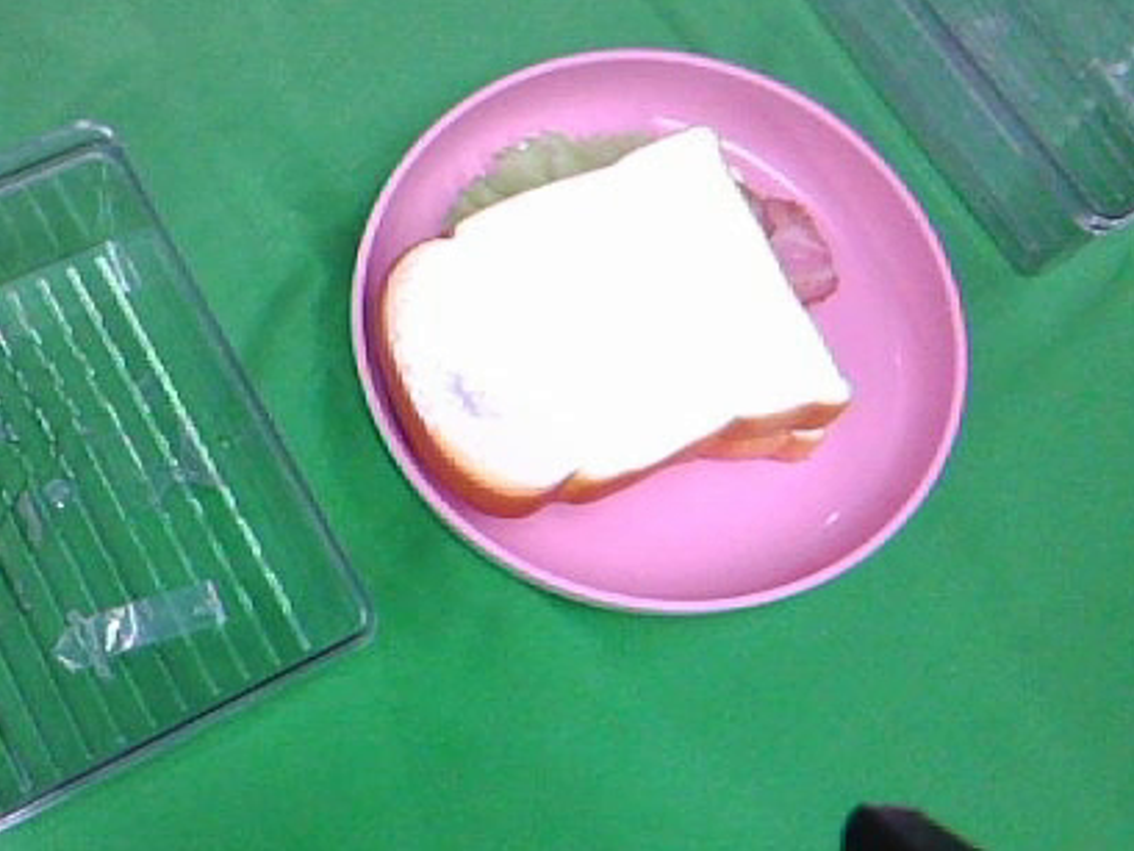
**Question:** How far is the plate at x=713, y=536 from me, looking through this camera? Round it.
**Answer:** Maybe 19 inches.

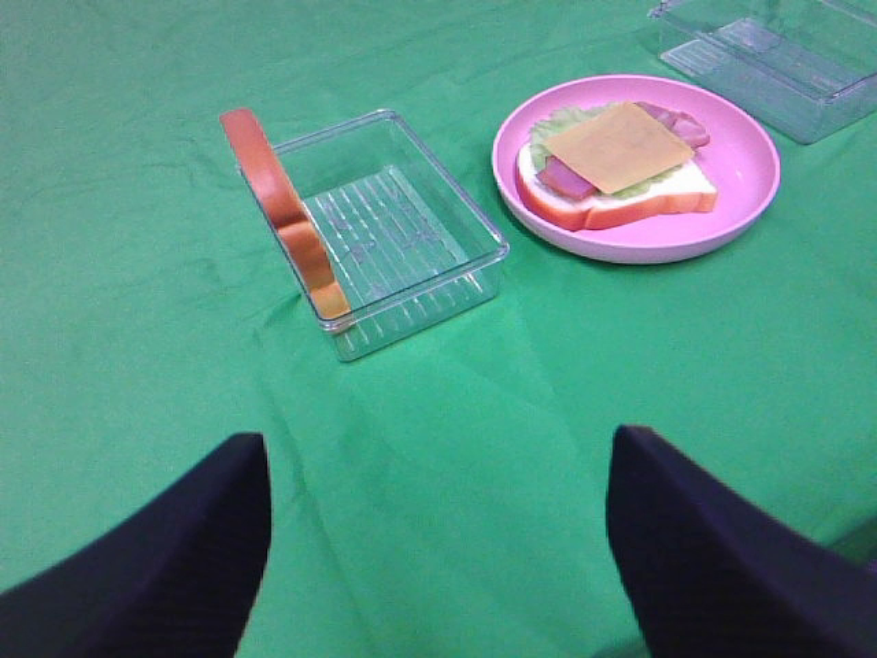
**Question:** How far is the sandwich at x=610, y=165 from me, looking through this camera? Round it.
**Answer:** Maybe 20 inches.

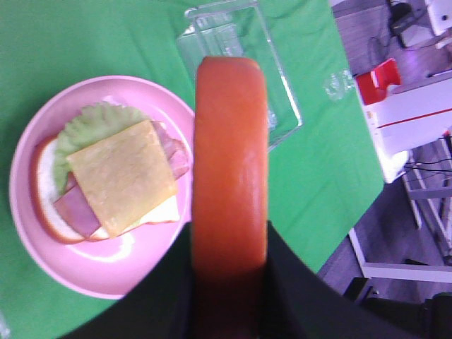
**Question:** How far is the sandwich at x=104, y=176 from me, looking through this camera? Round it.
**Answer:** Maybe 12 inches.

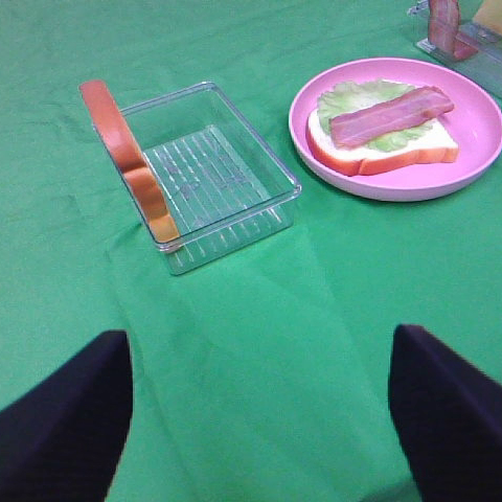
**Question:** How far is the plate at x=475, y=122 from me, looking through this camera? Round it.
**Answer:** Maybe 21 inches.

